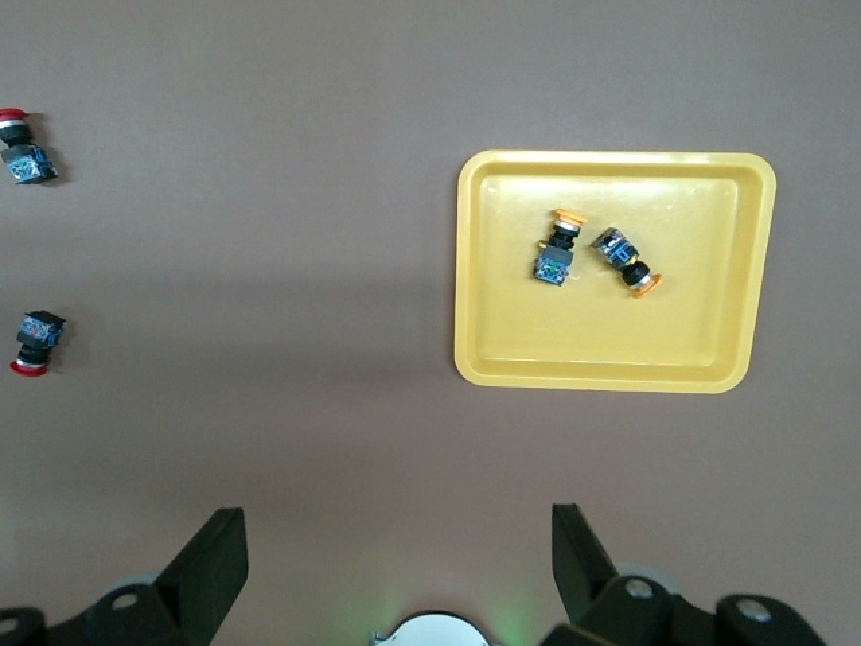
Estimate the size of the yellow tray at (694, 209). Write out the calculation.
Actual span ≈ 33.2 cm
Edges: (458, 266), (762, 274)
Span in pixels = √((762 − 458)² + (274 − 266)²) = 304 px
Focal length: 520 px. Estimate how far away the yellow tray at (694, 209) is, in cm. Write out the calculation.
Distance = focal length × actual span ÷ span in pixels = 520 × 33.2 ÷ 304 = 56.8 cm
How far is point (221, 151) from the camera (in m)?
0.596
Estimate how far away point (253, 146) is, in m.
0.591
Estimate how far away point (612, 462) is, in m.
0.647
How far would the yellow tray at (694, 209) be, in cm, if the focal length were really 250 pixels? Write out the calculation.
Distance = focal length × actual span ÷ span in pixels = 250 × 33.2 ÷ 304 = 27.3 cm
